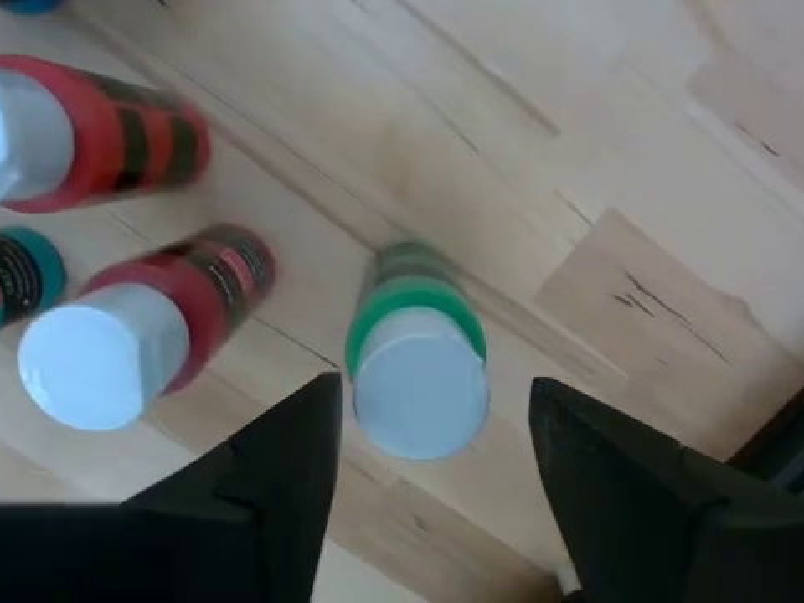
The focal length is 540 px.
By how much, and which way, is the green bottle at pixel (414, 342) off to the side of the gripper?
0.6 cm left.

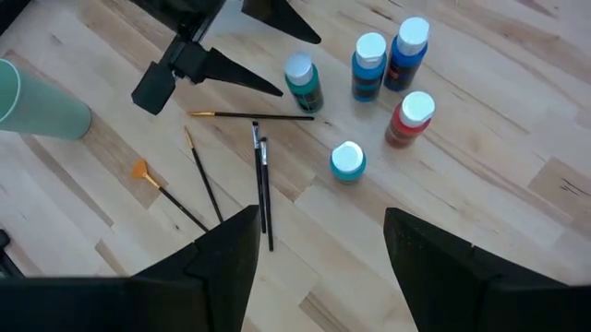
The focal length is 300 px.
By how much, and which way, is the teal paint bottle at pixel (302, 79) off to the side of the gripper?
0.5 cm left.

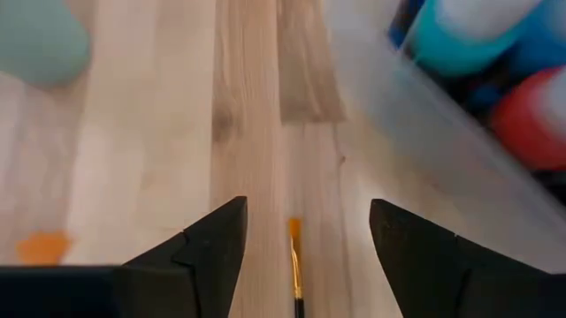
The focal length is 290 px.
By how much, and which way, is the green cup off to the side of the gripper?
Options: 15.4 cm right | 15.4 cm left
15.4 cm left

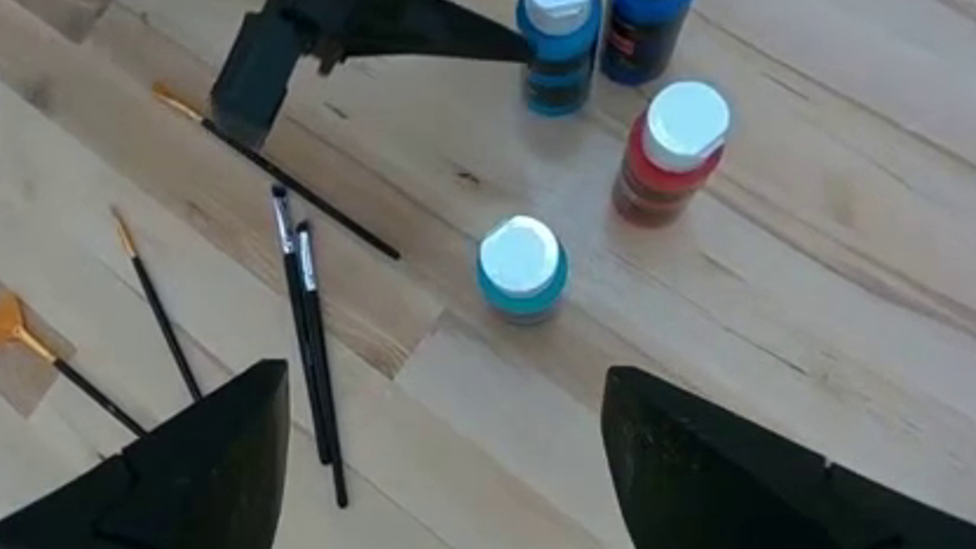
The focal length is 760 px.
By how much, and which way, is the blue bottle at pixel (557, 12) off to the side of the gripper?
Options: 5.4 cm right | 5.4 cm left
5.4 cm right

